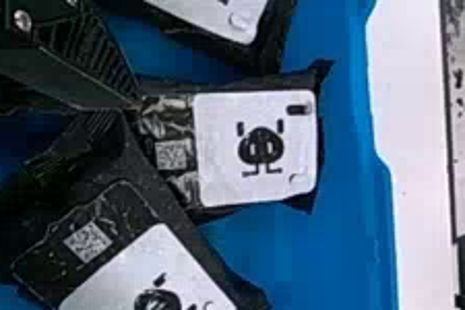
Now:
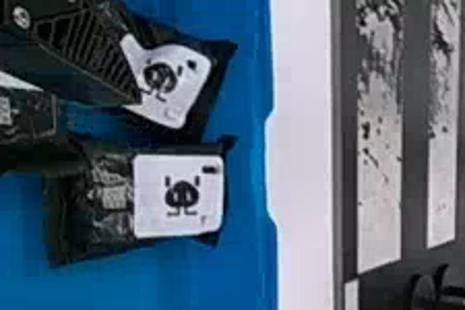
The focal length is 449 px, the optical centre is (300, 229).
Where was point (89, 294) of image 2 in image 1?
hidden
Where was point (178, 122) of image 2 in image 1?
[248, 36]
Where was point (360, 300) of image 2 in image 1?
[460, 265]
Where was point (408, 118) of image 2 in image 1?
out of view
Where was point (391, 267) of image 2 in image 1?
out of view
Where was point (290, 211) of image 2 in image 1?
[396, 160]
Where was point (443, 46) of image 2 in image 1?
out of view
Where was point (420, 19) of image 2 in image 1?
out of view
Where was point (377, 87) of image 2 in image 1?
out of view
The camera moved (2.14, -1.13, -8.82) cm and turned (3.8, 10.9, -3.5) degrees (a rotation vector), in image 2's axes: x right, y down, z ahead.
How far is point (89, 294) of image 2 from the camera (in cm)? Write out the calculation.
Same point in image 1: hidden, so can't triangulate
Depth by eye ≈ 31.2 cm
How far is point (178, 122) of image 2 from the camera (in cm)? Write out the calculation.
Same point in image 1: (248, 36)
Lens distortion: small
Without the rotation = (248, 36) rotated by (-3.8, -10.9, 3.5) degrees = (172, 58)
Disparity in y = 58 - 122 = -64 px
Pixels from centre = 58 - 229 = -171 px
Depth = (focal length × move down - pixels from centre × move ahead) / disparity = (449 × (-1.13) - (-171) × (-8.82)) / (-64) = (-507.37 - 1508.22) / (-64) = -2015.59 / (-64) = 31.5 cm
